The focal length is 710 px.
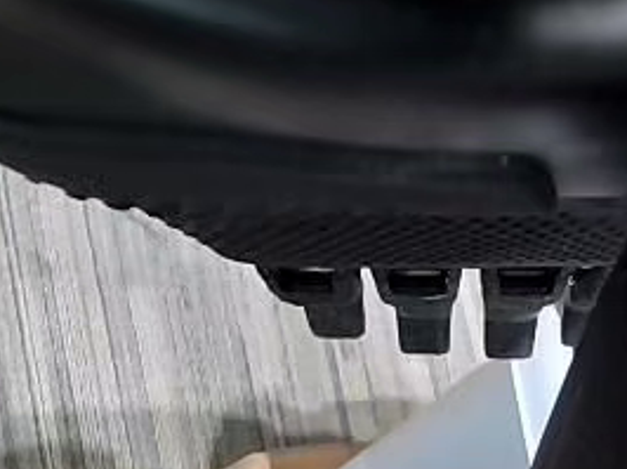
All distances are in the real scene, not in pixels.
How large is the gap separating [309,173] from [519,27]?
0.077 feet

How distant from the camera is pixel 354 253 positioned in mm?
105

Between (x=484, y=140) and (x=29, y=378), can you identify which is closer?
(x=484, y=140)

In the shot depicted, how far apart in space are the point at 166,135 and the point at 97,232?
67.7 centimetres

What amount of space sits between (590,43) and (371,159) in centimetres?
2.1

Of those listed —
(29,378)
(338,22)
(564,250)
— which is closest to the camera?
(338,22)

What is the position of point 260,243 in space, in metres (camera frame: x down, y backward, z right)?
(0.002, -0.101, -0.007)

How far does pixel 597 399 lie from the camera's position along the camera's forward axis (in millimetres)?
68

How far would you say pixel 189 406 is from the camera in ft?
2.23

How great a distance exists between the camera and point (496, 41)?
54 millimetres

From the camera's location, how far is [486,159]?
0.06m

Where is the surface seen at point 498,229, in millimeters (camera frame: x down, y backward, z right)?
(-1, -90, 23)

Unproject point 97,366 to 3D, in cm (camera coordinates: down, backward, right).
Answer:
(11.6, -66.4, -18.0)

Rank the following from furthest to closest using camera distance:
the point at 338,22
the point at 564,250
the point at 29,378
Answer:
the point at 29,378, the point at 564,250, the point at 338,22

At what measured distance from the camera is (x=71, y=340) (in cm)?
66.6

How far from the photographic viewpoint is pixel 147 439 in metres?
0.65

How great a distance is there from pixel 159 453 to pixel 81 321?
130 mm

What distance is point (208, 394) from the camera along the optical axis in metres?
0.69

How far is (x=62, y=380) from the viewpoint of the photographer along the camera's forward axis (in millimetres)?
647

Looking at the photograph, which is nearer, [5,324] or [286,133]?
[286,133]

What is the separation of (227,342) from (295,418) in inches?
3.92

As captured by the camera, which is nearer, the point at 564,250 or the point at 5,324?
the point at 564,250
